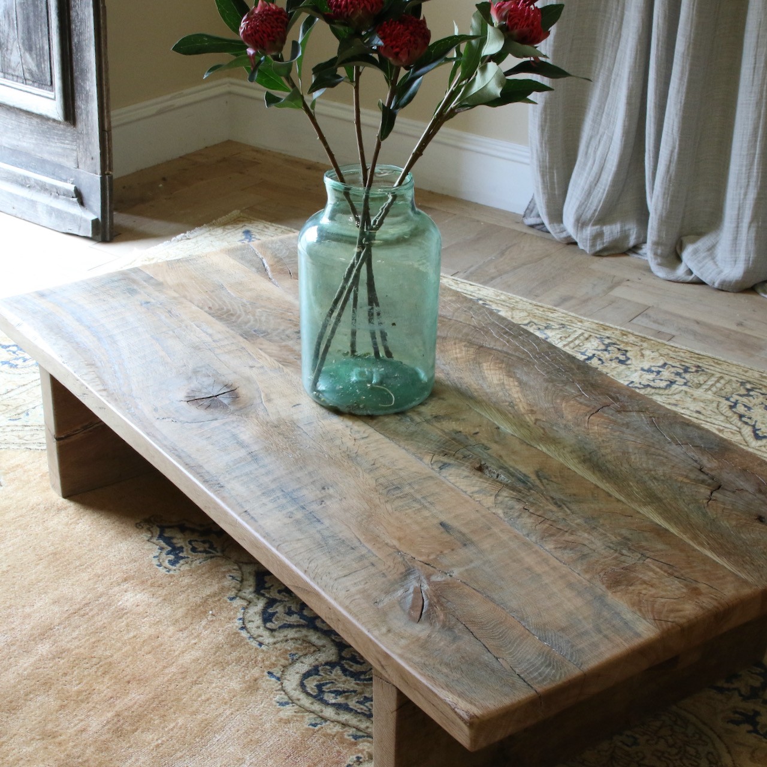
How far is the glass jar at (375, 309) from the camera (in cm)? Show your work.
Edges: (379, 165), (378, 414)
Real size ≈ 30.0 cm
Apparent size = √((379 - 378)² + (414 - 165)²) = 249 px
Focal length ≈ 870 px
Depth = focal length · real size / apparent size = 870 · 30.0 / 249 = 104.8 cm
